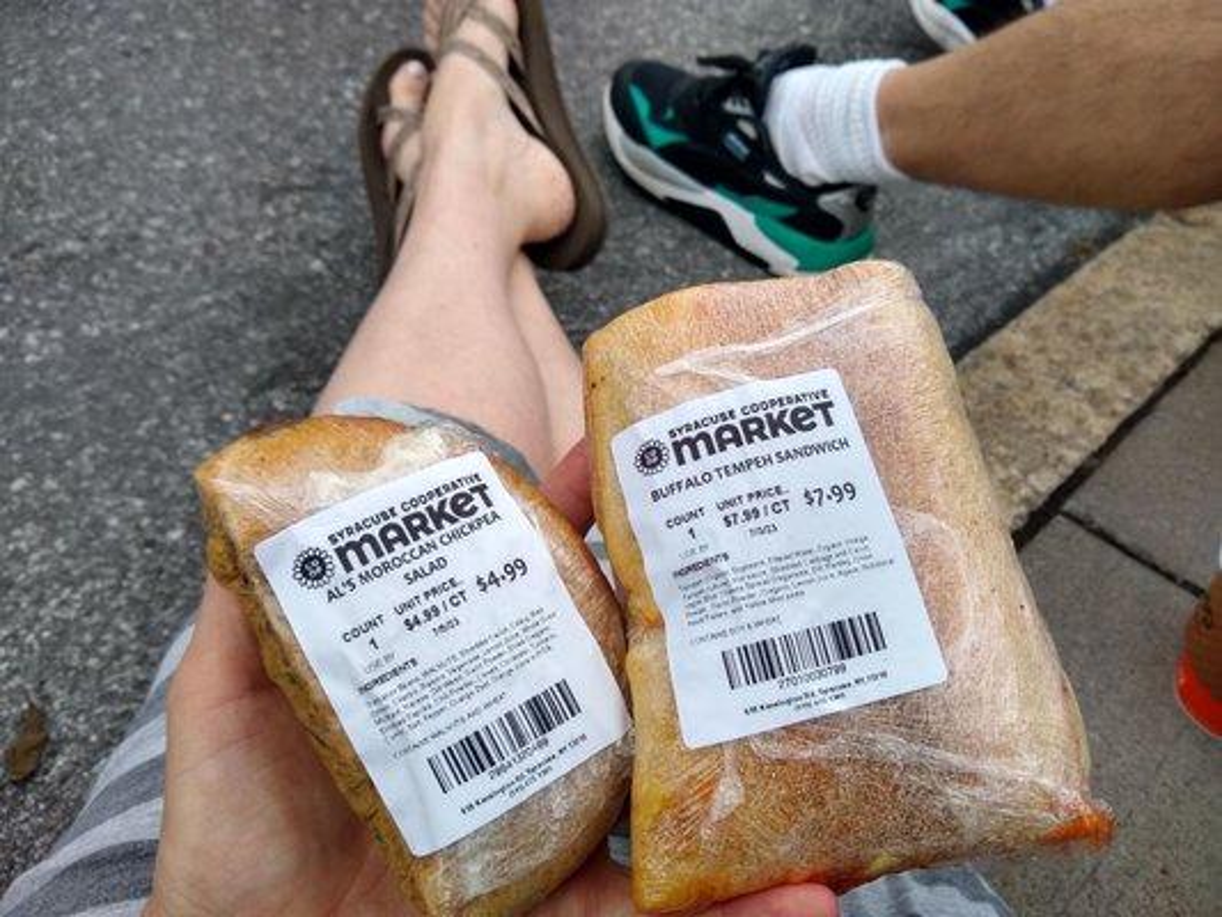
The front-to-back separation from the spot at pixel (599, 780) back to the white sock seen at (831, 122) is 0.49 metres.
The front-to-back separation from the spot at pixel (938, 507) back to the sandal seen at (379, 163) is 0.48 metres.
The front-to-back separation from the spot at pixel (14, 679) back to the spot at pixel (590, 122) is 0.35 metres.
